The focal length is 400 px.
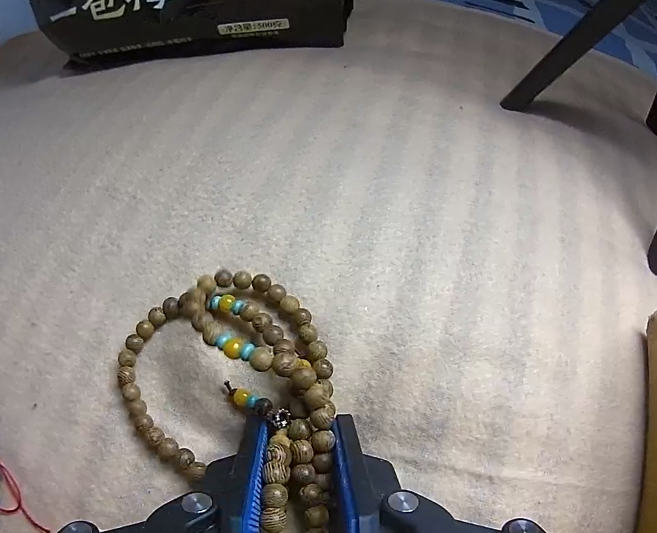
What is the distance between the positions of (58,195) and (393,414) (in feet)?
0.650

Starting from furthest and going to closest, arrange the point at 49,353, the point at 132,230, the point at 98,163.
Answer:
the point at 98,163
the point at 132,230
the point at 49,353

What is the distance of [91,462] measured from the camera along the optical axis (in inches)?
4.24

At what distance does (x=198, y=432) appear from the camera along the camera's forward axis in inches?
4.48

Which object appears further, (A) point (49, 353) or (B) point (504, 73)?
(B) point (504, 73)

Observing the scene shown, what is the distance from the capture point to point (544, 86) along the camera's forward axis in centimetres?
18.1

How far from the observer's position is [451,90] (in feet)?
0.663

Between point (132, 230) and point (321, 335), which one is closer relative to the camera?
point (321, 335)

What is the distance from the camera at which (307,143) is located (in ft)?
0.589

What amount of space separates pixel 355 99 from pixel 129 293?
14.6 centimetres

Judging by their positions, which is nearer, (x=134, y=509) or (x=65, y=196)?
(x=134, y=509)

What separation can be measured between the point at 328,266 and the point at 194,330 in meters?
0.053

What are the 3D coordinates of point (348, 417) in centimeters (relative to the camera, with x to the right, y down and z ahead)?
(0.6, 4.5, 11.2)

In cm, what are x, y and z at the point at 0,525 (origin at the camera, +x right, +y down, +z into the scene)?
(-13.1, 9.8, 9.1)

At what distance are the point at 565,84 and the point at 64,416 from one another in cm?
33.1

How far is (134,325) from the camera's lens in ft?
0.443

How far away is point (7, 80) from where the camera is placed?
291 millimetres

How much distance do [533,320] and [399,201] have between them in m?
0.070

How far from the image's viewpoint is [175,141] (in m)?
0.189

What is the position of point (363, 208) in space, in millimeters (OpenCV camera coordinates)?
(14, -23, 157)

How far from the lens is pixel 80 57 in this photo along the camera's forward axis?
0.803 ft

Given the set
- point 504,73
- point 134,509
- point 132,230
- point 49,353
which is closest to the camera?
point 134,509

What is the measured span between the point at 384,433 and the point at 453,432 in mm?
22
